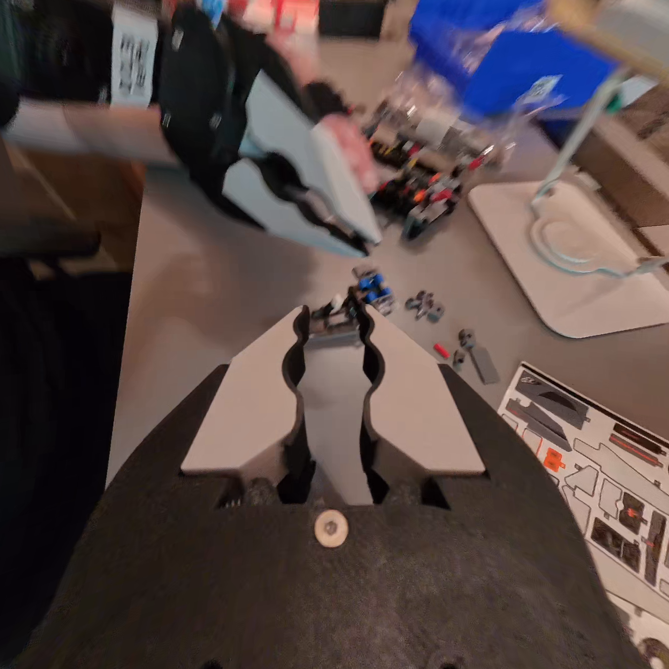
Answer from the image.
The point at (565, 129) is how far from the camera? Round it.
That's 18 in.

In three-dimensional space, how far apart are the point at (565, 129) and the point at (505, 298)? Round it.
My estimate is 16 in.

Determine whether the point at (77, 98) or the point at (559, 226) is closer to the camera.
The point at (77, 98), by the look of it.

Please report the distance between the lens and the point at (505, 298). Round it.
Around 12 in.

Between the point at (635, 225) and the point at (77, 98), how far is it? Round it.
About 22 in apart.

